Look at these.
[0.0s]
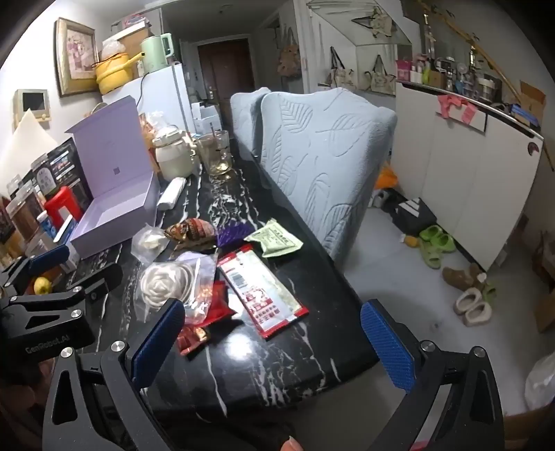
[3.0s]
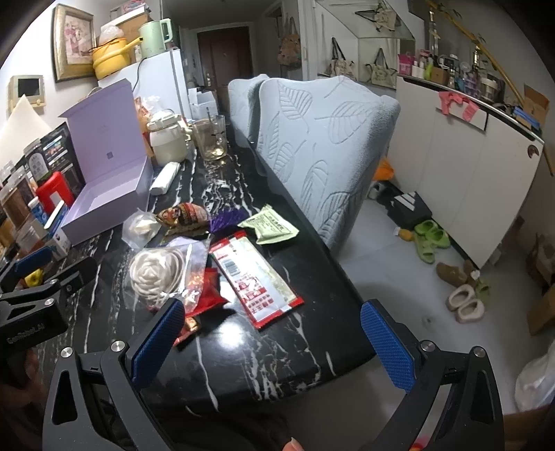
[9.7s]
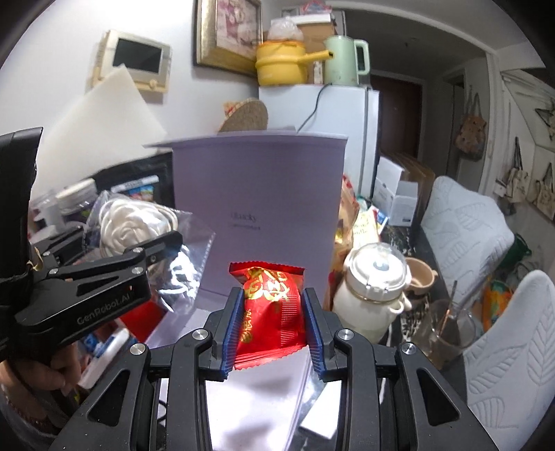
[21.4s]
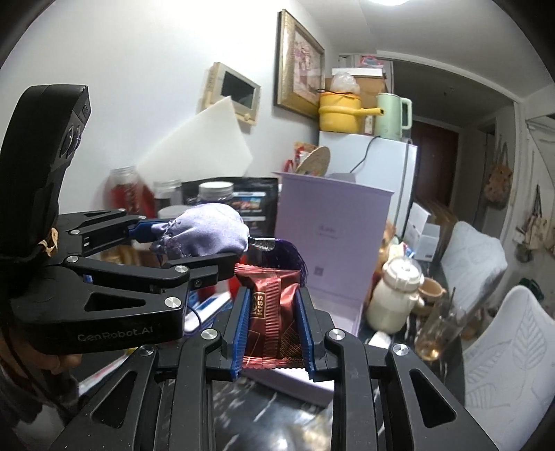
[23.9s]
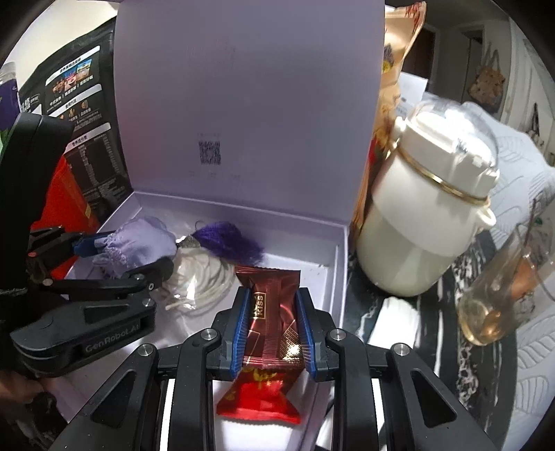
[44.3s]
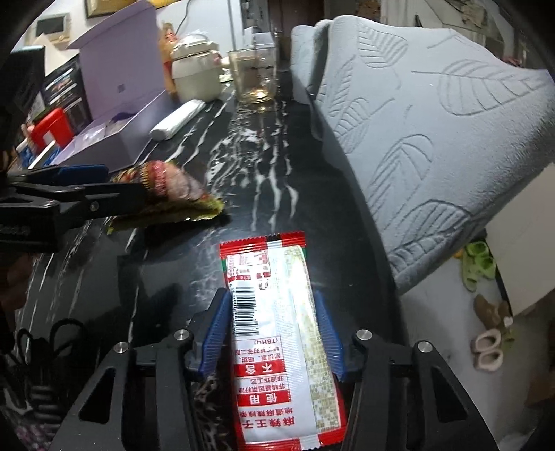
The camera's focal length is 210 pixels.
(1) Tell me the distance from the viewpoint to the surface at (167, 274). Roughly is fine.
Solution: 6 inches.
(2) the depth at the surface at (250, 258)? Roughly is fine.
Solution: 5 inches.
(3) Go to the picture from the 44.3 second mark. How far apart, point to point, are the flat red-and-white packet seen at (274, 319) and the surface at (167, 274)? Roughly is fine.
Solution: 3 inches.
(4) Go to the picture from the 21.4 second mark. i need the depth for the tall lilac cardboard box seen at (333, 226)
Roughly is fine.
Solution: 16 inches.
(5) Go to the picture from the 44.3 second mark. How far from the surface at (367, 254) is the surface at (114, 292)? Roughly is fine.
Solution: 8 inches.
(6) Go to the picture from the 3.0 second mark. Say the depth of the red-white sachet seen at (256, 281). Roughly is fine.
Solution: 9 inches.
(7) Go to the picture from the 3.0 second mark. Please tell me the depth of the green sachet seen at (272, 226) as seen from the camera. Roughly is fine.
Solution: 12 inches.
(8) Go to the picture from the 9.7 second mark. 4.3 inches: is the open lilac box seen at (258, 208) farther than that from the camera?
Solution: Yep.
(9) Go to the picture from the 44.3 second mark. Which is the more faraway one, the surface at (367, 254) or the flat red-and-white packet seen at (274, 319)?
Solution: The surface at (367, 254).
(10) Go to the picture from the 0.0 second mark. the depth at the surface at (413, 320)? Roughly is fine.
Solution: 33 inches.
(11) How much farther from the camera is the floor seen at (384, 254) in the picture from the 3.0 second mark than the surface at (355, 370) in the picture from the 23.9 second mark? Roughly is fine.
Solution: 44 inches.
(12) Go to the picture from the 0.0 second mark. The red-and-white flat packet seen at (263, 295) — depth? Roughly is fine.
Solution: 10 inches.
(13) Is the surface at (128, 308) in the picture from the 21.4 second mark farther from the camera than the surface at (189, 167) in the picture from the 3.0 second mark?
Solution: Nope.
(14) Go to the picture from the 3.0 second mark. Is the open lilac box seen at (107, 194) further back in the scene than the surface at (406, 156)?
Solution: Nope.
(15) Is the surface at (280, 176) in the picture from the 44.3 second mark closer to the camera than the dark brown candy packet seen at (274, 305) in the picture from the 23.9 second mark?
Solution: Nope.
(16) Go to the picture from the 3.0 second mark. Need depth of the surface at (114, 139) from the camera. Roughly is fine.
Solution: 16 inches.
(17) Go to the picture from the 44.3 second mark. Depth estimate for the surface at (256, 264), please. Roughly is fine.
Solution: 5 inches.
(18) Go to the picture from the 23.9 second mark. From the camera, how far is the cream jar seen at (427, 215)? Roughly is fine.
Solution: 4 inches.
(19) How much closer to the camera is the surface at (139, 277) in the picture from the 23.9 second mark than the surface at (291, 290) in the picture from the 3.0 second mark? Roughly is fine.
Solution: 5 inches.
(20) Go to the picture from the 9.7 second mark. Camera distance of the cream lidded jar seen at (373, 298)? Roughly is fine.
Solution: 9 inches.
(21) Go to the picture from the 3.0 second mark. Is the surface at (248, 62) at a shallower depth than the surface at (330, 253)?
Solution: Nope.
